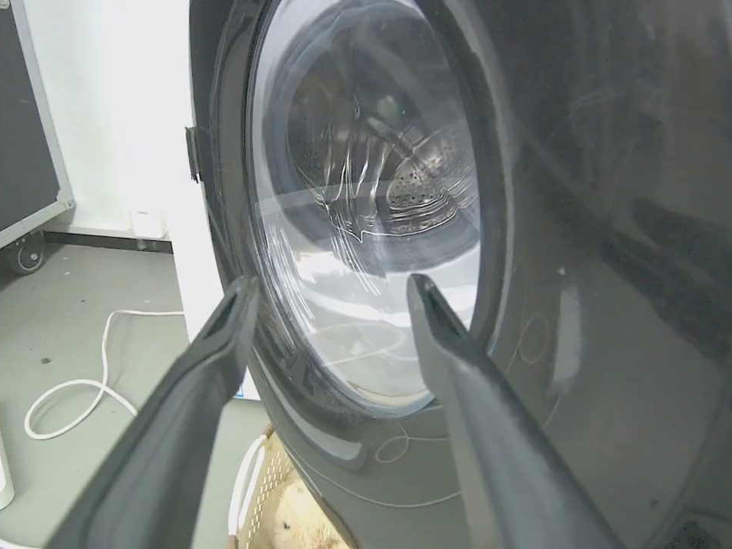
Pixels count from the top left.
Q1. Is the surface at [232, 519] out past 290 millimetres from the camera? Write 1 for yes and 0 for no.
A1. 1

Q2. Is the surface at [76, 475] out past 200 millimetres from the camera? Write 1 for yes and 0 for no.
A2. 1

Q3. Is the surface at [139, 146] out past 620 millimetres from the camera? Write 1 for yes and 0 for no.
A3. 1

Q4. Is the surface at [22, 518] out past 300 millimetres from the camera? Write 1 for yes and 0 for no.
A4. 1

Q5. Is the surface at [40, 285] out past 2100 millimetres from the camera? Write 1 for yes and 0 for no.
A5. 0

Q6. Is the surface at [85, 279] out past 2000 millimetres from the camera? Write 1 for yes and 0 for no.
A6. 0

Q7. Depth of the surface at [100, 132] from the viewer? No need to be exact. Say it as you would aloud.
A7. nine hundred forty-eight millimetres

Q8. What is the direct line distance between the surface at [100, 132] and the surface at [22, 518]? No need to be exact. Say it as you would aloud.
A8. nine hundred seven millimetres

